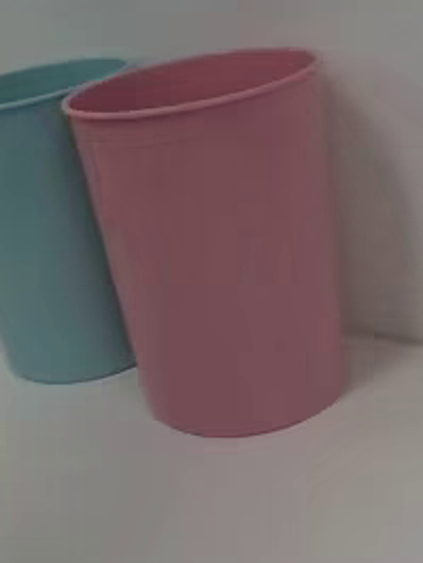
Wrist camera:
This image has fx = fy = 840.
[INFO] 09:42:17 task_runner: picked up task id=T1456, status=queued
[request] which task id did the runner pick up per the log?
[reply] The runner picked up task T1456.
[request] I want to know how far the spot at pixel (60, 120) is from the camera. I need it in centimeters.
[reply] 55.9 cm or so.
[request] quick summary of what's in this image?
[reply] A pink open-topped container stands in front of a similar blue-green one on a pale surface, with a plain light wall behind.
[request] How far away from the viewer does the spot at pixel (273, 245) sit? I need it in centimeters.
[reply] 49.4 cm from the camera.
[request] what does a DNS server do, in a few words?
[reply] Translates domain names to IP addresses
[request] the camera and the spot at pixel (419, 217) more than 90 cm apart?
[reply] no
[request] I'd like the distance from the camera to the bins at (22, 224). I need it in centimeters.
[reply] The camera is 58.6 cm from the bins at (22, 224).
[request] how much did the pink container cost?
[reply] I can't tell its price from a photo.
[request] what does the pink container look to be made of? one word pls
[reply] Plastic
